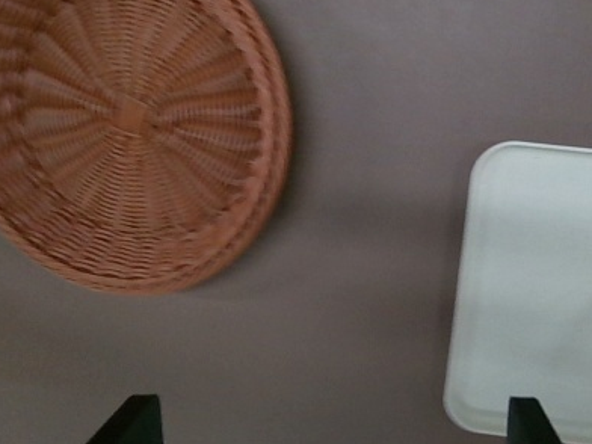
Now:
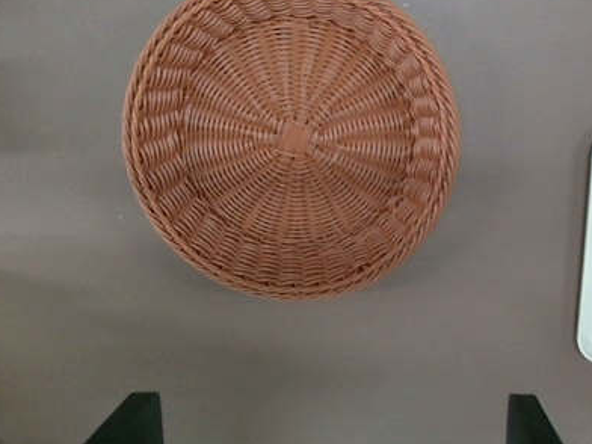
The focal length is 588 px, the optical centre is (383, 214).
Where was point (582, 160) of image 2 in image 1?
[461, 181]
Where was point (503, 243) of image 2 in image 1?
[365, 268]
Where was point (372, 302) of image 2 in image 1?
[215, 312]
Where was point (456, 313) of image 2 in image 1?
[308, 340]
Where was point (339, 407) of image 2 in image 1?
[175, 423]
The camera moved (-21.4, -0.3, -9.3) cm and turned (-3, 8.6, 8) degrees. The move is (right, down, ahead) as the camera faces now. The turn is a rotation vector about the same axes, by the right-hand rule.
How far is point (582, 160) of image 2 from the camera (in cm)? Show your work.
Same point in image 1: (461, 181)
Lens distortion: small
With the camera's turn undone = (461, 181) rotated by (3, -8.6, -8) degrees = (365, 146)
Parallax in x = 365 - 582 = -217 px
Pixels from centre = 365 - 383 = -18 px
Depth = (focal length * move right - pixels from centre * move ahead) / parallax = (588 * (-21.4) - (-18) * (-9.3)) / (-217) = (-12583.2 - 167.4) / (-217) = -12750.6 / (-217) = 58.8 cm
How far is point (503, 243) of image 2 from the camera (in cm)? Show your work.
Same point in image 1: (365, 268)
Lens distortion: small
With the camera's turn undone = (365, 268) rotated by (3, -8.6, -8) degrees = (282, 246)
Parallax in x = 282 - 503 = -221 px
Pixels from centre = 282 - 383 = -101 px
Depth = (focal length * move right - pixels from centre * move ahead) / parallax = (588 * (-21.4) - (-101) * (-9.3)) / (-221) = (-12583.2 - 939.3) / (-221) = -13522.5 / (-221) = 61.2 cm
